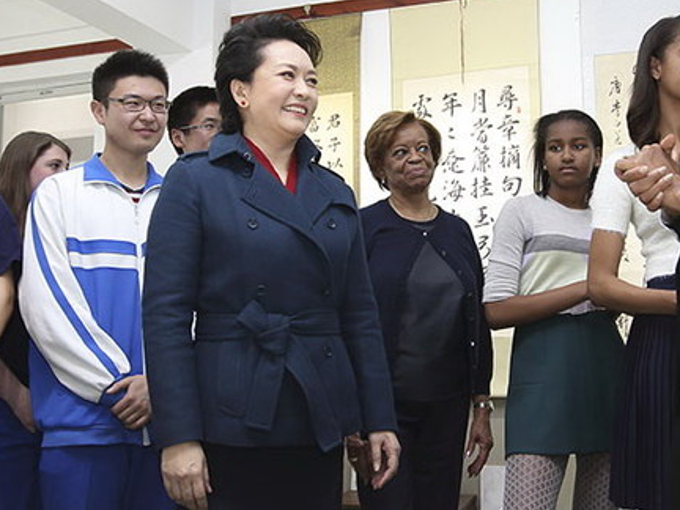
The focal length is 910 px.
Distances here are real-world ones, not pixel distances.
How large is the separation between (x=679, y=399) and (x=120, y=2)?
3.51 metres

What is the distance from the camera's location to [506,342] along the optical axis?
401 cm

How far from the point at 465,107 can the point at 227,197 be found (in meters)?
2.81

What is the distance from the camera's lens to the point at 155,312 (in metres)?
1.57

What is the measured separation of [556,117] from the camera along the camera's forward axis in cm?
243

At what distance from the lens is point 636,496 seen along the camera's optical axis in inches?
72.5

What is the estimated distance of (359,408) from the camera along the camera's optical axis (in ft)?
5.58

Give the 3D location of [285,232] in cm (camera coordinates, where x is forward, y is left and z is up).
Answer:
(162, 9, 4)

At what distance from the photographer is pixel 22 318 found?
7.44 feet

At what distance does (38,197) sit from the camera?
216 cm

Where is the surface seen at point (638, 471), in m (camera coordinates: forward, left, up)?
(1.85, -0.62, -0.45)

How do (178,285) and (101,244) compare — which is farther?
(101,244)

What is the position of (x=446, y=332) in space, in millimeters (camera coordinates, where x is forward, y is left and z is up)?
(2342, -277, -202)

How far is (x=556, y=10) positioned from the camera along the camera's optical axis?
413 centimetres

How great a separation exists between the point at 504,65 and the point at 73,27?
101 inches

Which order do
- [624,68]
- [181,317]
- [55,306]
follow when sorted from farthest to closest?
1. [624,68]
2. [55,306]
3. [181,317]

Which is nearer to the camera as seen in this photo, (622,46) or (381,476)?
(381,476)

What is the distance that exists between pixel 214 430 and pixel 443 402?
3.04ft

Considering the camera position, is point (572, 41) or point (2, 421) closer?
point (2, 421)

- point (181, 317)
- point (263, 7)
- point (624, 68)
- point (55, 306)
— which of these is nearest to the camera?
point (181, 317)

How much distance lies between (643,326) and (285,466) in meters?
0.83

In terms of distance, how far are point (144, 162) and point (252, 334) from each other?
0.91m

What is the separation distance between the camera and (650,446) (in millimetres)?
1843
